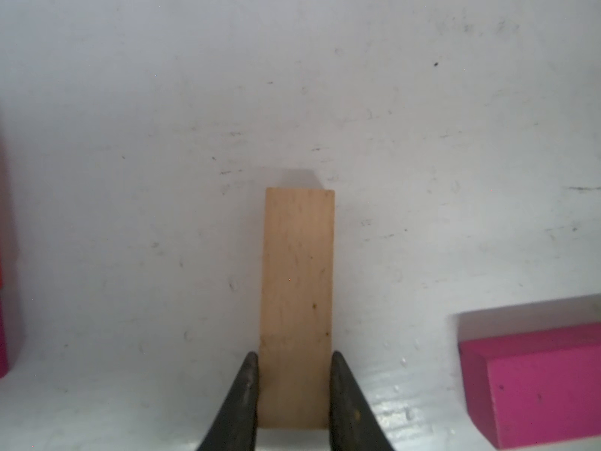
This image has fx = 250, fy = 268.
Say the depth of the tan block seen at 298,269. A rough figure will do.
Close to 9 cm.
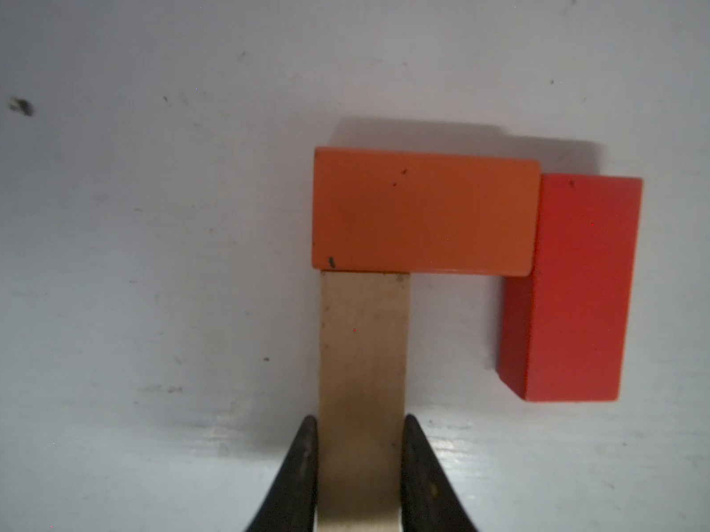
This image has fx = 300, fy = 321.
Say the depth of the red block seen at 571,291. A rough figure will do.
Close to 8 cm.
